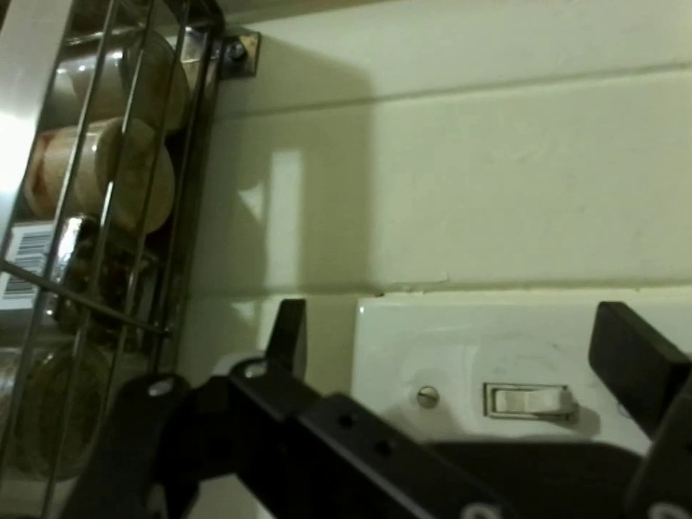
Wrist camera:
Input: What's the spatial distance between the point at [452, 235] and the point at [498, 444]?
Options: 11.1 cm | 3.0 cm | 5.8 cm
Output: 11.1 cm
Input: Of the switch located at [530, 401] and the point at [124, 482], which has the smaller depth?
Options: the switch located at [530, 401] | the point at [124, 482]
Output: the point at [124, 482]
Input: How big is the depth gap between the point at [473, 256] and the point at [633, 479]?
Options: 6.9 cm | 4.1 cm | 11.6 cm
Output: 11.6 cm
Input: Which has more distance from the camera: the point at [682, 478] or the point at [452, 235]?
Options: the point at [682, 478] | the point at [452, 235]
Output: the point at [452, 235]
